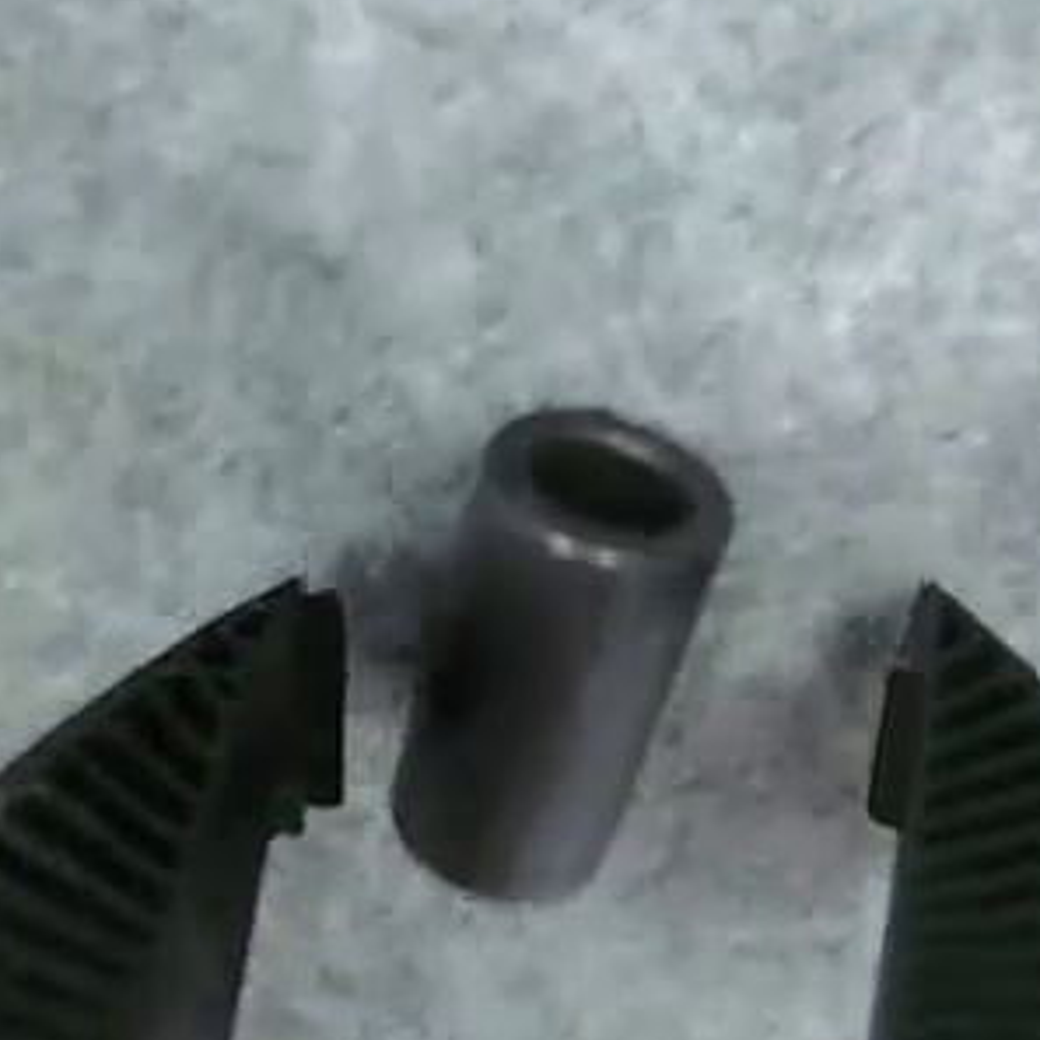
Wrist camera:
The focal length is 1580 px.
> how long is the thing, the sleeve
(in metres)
About 0.04 m.
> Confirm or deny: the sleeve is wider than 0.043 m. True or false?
False.
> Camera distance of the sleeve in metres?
About 0.10 m.
